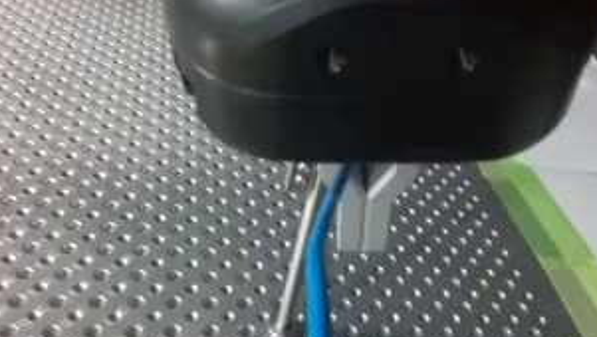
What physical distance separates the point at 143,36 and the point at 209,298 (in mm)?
329

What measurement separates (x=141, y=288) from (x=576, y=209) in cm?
35.1

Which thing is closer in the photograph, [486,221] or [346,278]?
[346,278]

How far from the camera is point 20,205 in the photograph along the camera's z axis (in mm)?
377

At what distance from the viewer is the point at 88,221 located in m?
0.377

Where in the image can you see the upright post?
[298,258]

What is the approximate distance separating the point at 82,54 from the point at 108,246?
24.1 cm

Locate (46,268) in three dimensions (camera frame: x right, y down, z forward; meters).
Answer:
(-0.141, 0.056, 0.340)

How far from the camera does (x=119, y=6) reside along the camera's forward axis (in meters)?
0.629

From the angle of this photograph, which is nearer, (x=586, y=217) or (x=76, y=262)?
(x=76, y=262)

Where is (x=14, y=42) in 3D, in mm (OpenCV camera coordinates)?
(-242, -107, 534)

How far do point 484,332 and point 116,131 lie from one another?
0.296 metres

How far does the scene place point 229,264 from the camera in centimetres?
37.0

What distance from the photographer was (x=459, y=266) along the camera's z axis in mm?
405

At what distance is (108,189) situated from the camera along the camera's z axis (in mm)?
403

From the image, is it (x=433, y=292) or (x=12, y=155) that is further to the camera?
(x=12, y=155)

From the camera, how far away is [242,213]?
0.410 m

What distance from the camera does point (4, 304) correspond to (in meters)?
0.317
